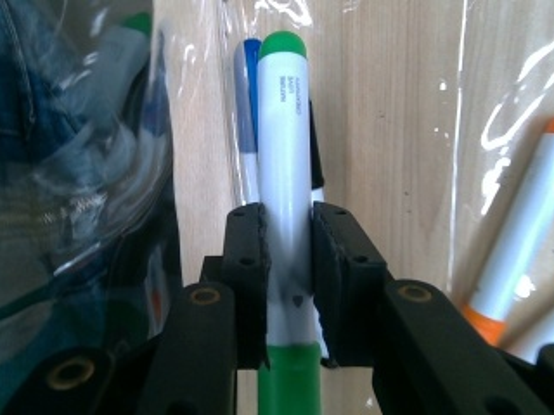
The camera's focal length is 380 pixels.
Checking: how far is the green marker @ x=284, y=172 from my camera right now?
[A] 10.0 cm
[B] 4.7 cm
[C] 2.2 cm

A

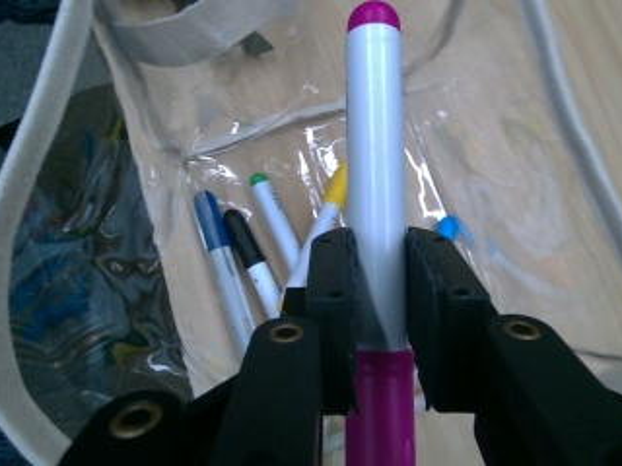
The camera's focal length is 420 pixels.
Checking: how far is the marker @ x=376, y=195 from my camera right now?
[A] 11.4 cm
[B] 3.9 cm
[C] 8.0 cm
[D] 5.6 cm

A

